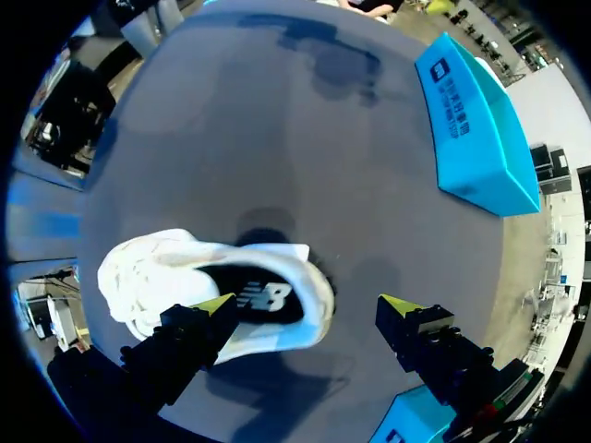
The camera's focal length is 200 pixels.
Need depth of the surface at (336, 92) from the camera. (in inches) Answer in JSON. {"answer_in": 10.0}
What distance separates the surface at (418, 261) from the camera? (in inches) Answer in JSON. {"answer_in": 10.4}
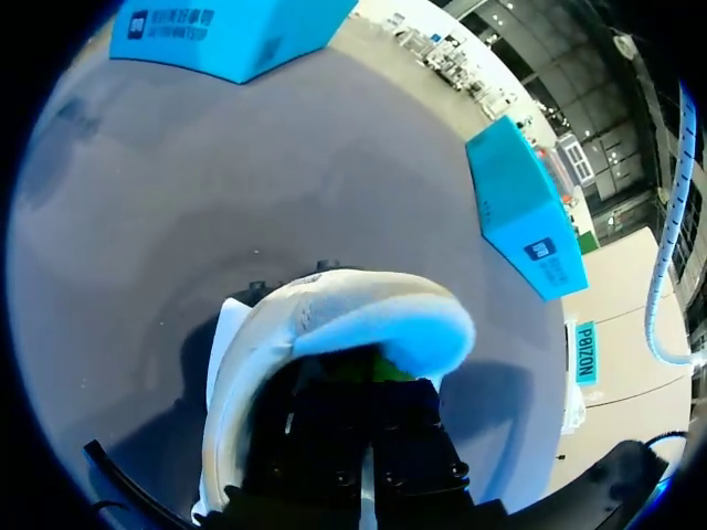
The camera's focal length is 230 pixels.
Need depth of the surface at (310, 93) from the camera. (in inches) Answer in JSON. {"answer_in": 9.1}
What distance separates the surface at (223, 124) from the camera? (in inches) Answer in JSON. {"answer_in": 6.1}
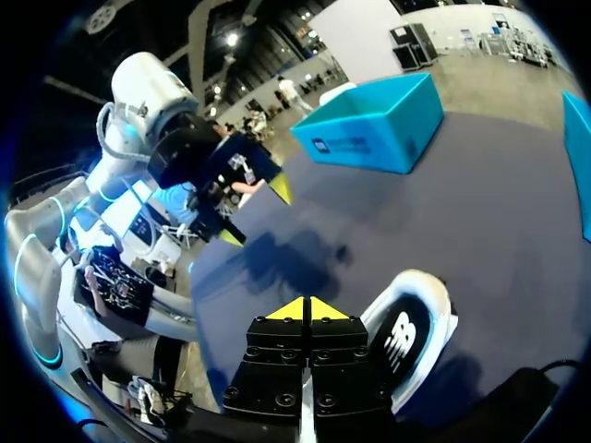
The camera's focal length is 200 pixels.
Need depth of the surface at (189, 80) from the camera. (in inches) Answer in JSON. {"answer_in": 179.3}
What distance separates the surface at (262, 204) from the camera? (in inches) Answer in JSON. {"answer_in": 26.2}
